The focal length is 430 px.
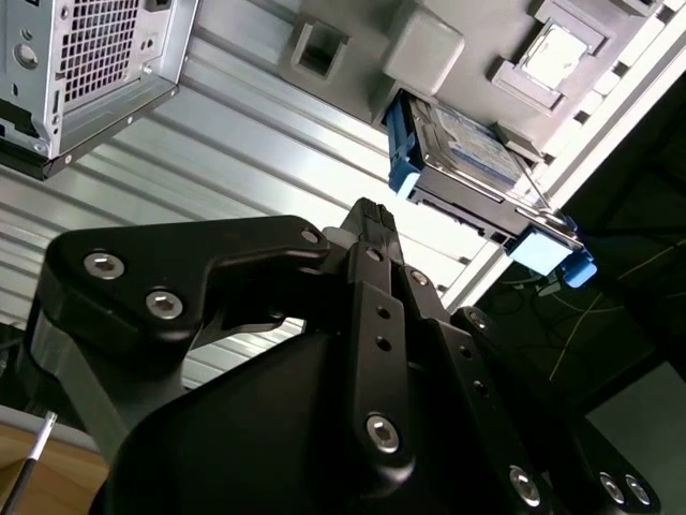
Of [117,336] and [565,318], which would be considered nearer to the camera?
[117,336]

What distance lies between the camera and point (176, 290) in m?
0.08

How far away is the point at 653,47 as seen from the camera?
0.30 m

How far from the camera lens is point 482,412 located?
0.257 ft

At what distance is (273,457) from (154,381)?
25 mm

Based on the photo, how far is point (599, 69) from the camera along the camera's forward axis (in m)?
0.31

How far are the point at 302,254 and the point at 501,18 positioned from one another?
0.28 meters

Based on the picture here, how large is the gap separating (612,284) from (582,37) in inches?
52.85

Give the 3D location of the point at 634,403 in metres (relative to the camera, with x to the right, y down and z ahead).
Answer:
(1.119, 0.568, 1.603)

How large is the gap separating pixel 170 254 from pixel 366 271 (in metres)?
0.05

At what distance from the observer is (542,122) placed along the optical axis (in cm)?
33.2

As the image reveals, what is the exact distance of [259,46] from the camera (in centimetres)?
32.0

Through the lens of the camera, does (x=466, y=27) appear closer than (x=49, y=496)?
Yes

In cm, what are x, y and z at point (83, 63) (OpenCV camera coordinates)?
(-13.5, -10.0, 21.9)

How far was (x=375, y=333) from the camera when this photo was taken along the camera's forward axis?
8.7 centimetres

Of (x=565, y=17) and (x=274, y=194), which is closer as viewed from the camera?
(x=565, y=17)

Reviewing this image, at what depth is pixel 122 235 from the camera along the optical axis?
0.08 meters

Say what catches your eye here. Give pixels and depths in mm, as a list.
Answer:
- grey holder (429, 48): 182 mm
- counter (245, 140): 362 mm
- disk (470, 146): 262 mm
